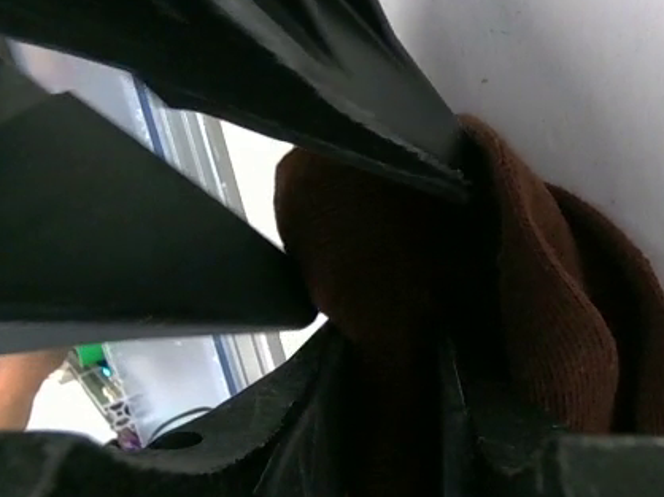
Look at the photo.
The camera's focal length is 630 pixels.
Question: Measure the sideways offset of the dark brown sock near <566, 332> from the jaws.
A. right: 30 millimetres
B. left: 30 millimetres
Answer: A. right: 30 millimetres

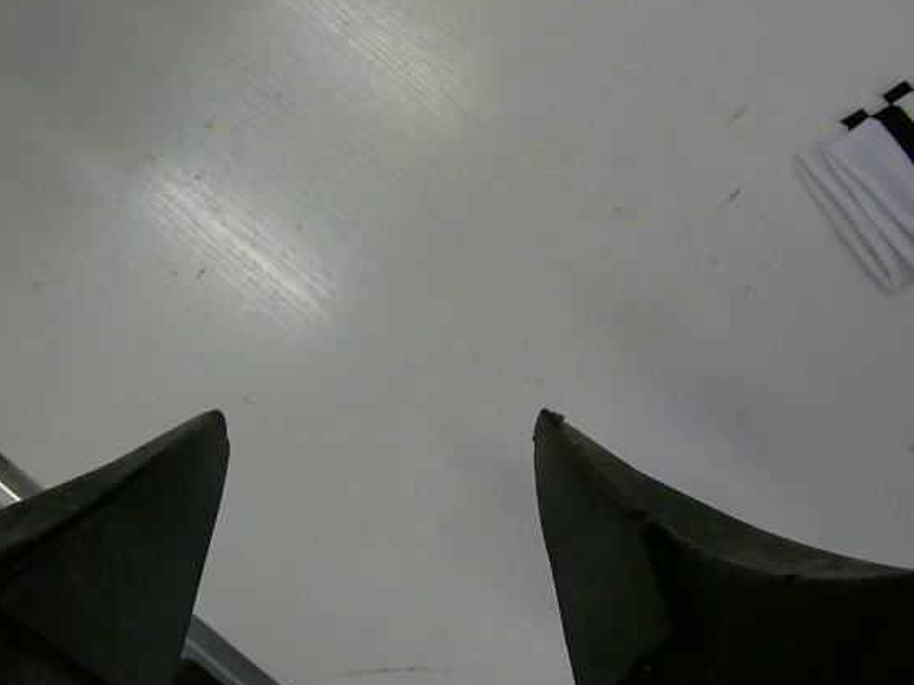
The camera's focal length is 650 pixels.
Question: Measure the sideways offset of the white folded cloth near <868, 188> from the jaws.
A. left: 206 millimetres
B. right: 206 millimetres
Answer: B. right: 206 millimetres

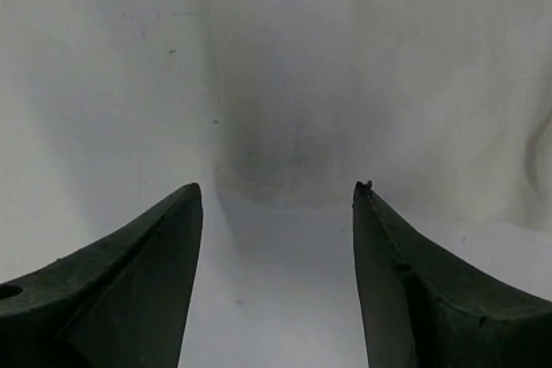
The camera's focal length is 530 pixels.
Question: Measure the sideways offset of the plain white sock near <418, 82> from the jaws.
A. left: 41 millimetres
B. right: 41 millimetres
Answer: B. right: 41 millimetres

